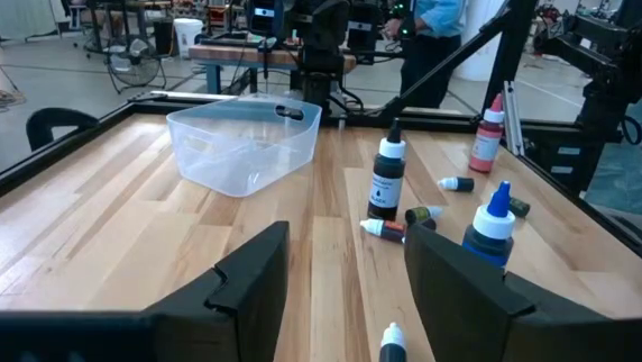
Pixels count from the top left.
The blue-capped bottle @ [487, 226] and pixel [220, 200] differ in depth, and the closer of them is the blue-capped bottle @ [487, 226].
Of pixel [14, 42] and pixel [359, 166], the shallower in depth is pixel [359, 166].
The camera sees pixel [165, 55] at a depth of 476.8 centimeters.
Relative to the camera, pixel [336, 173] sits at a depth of 54.8 centimeters.
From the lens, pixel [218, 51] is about 171.9 centimeters away.
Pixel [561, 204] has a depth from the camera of 50.7 centimeters.
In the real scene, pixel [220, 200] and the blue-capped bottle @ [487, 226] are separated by 31.2 centimeters, point to point.
